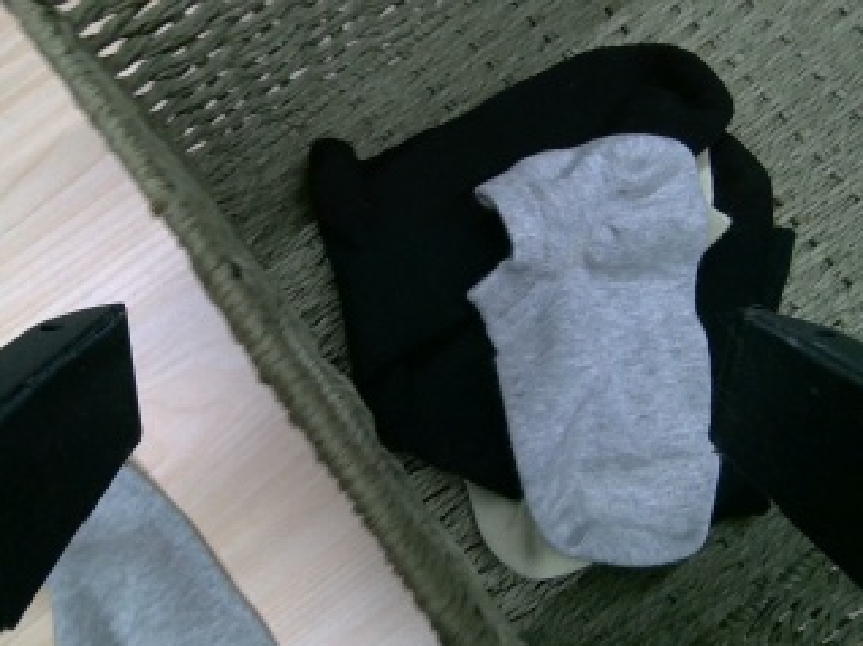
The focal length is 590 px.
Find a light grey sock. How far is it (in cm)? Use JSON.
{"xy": [582, 305], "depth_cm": 19.3}
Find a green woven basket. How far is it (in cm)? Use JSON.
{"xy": [210, 82], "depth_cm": 19.7}
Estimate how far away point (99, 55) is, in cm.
15.9
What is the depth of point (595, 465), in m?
0.19
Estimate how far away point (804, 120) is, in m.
0.23
